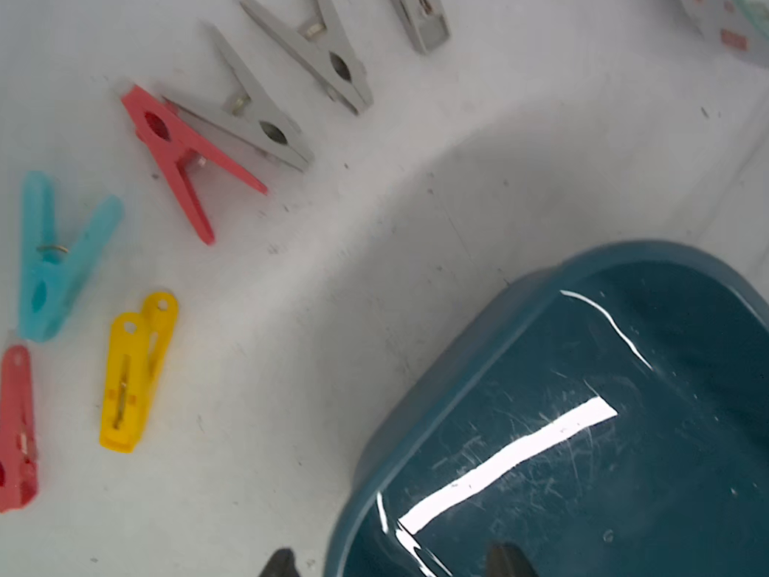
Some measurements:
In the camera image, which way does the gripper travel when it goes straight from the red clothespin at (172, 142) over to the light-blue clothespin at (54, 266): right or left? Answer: left
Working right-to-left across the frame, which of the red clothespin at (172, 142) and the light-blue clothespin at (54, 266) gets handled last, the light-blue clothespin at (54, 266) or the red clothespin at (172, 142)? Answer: the light-blue clothespin
